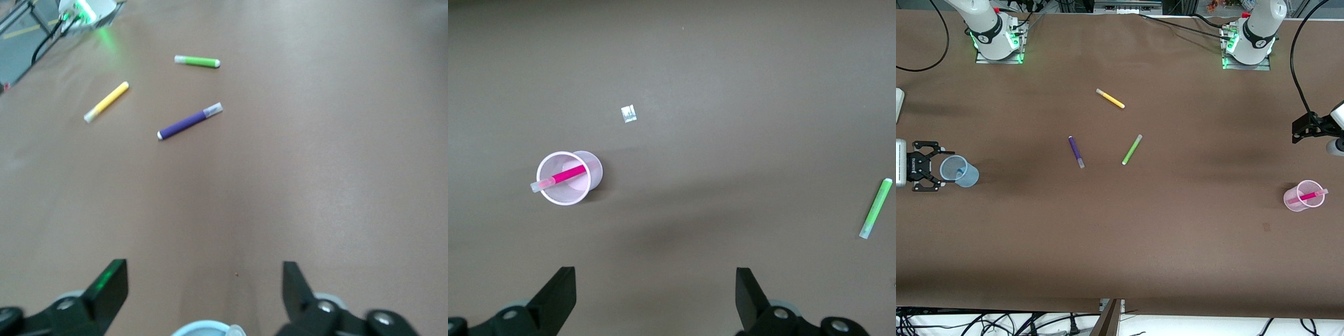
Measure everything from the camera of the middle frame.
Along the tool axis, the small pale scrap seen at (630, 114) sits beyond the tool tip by 37 cm.
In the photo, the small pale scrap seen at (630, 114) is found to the left of the gripper.
